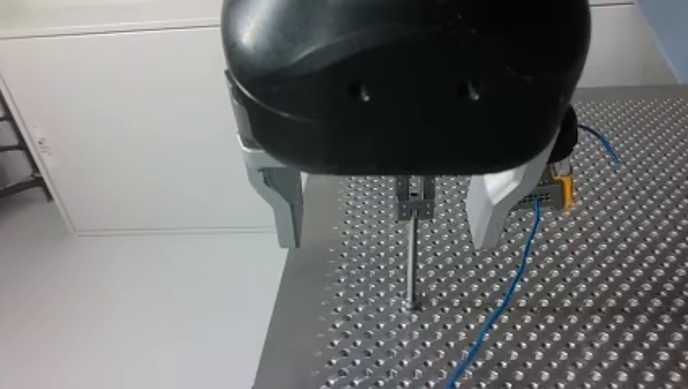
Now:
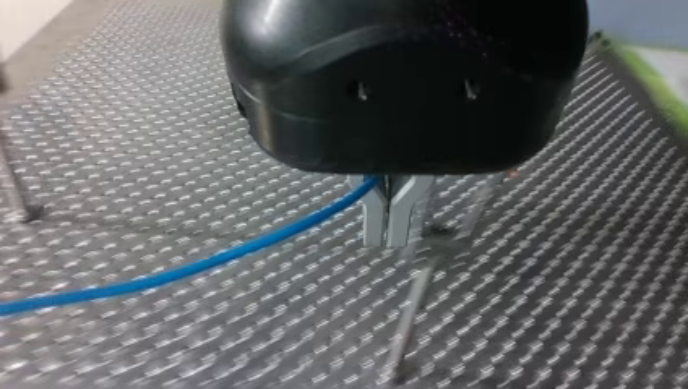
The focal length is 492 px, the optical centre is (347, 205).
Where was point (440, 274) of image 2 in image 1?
out of view
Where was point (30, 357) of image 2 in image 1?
out of view
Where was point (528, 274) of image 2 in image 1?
out of view
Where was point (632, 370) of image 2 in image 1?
out of view
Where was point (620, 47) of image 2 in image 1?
out of view
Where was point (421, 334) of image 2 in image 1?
out of view
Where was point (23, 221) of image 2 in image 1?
[413, 308]
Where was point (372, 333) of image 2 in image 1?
out of view
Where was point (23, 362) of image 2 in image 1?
out of view
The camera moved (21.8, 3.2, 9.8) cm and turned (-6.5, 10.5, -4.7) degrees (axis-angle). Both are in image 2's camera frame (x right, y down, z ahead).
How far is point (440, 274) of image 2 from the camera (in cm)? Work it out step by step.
Match in image 1: out of view, so can't triangulate
Estimated depth ~ 38.8 cm
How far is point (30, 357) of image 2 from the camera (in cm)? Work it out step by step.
Match in image 1: out of view, so can't triangulate
Estimated depth ~ 29.7 cm
